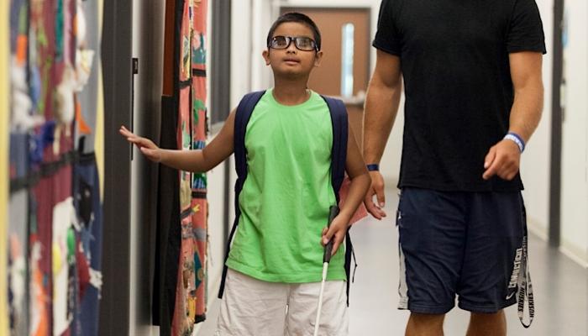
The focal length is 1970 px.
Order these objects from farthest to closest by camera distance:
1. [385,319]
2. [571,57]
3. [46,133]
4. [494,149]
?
[571,57] > [385,319] > [494,149] > [46,133]

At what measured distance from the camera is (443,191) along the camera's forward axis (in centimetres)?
539

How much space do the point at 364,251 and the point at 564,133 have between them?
1830 millimetres

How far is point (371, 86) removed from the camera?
587 centimetres

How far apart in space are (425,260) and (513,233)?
0.84ft

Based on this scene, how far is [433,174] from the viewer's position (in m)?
5.42

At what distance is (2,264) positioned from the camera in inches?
109

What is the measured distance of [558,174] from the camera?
14.8 metres

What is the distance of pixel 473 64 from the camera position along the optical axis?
5.33 meters

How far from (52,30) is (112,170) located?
1.75 m

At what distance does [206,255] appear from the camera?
24.0ft

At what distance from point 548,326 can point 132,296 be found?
3727 millimetres

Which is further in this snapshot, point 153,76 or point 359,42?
point 359,42

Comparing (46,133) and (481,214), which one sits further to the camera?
(481,214)

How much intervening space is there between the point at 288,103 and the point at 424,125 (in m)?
0.51

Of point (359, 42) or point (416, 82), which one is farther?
point (359, 42)

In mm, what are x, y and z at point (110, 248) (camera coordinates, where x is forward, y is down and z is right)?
(4955, 202, -461)

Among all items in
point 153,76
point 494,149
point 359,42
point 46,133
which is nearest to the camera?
point 46,133

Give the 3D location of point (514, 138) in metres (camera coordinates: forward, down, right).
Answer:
(4.98, -0.08, 0.56)

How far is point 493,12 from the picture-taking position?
532 centimetres

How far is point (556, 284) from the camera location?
444 inches

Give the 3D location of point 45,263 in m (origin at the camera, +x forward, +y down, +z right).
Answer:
(3.26, 0.16, -0.41)

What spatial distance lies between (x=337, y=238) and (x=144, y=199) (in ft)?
3.75
